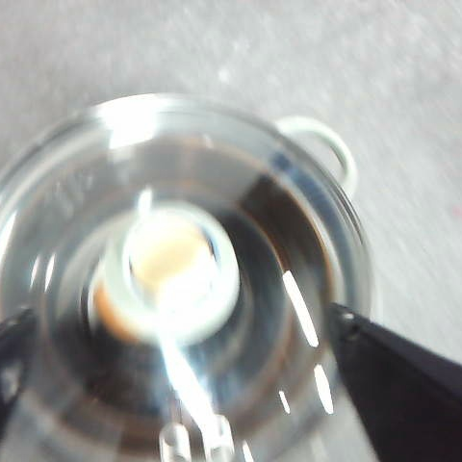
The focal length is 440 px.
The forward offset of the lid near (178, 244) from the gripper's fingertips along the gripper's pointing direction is 8.7 cm.
